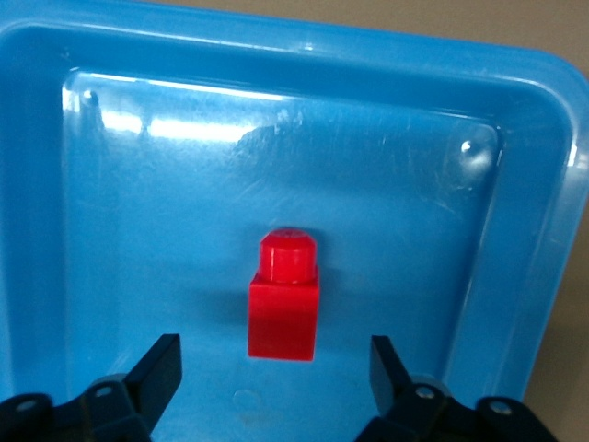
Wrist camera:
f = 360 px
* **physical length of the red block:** 5.8cm
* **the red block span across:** 3.0cm
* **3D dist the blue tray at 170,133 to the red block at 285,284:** 9.0cm
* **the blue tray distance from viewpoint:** 17.0cm
